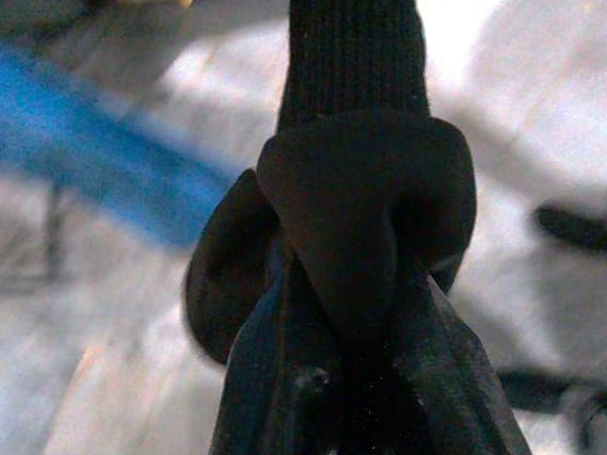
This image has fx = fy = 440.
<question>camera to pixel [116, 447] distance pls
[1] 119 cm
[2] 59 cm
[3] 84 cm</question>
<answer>3</answer>
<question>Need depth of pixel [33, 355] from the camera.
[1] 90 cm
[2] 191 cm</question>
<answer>1</answer>
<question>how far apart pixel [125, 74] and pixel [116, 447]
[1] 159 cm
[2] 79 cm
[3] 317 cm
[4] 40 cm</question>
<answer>2</answer>
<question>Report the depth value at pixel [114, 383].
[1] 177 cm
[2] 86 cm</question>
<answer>2</answer>
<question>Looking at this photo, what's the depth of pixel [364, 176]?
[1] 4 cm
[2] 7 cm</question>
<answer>2</answer>
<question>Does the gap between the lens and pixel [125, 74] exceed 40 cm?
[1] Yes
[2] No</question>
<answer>1</answer>
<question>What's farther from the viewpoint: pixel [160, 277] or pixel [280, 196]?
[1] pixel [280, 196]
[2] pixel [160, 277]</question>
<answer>2</answer>
